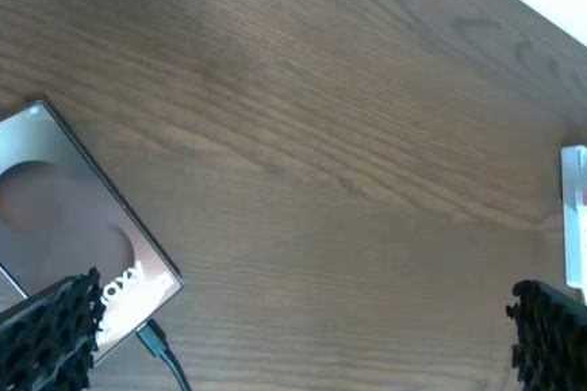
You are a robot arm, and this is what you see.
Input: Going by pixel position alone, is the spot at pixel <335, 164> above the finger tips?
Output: Yes
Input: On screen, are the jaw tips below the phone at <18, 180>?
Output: Yes
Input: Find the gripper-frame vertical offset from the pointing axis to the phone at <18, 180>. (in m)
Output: Down by 0.066 m
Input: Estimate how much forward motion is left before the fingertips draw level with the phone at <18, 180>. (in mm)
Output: 166 mm
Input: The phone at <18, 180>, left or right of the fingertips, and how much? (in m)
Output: Left by 0.187 m
